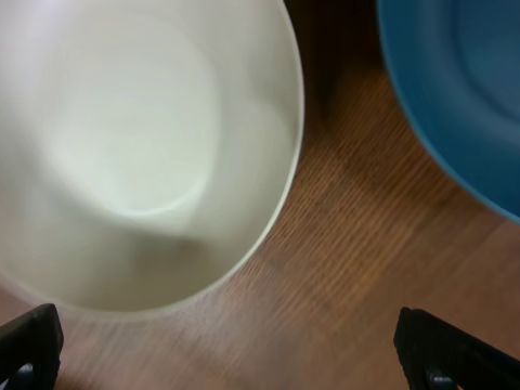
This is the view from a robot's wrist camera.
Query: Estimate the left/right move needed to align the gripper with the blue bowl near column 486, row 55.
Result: 0.116 m right
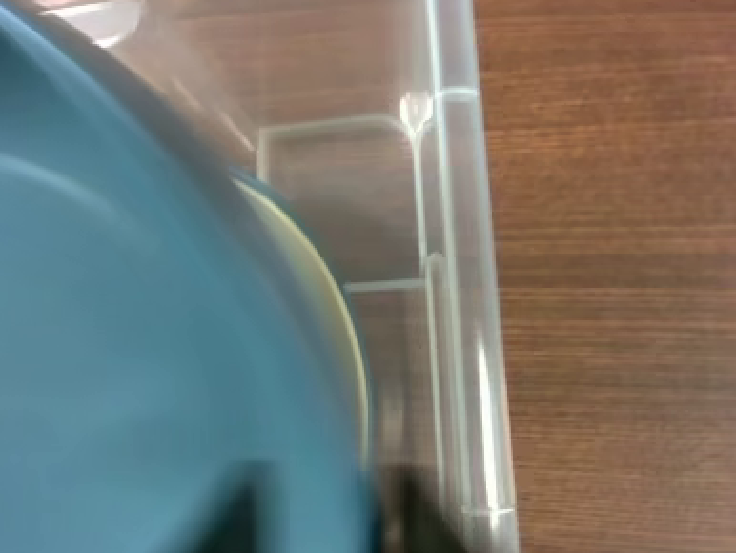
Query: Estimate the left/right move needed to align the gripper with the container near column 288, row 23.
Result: 0.028 m left
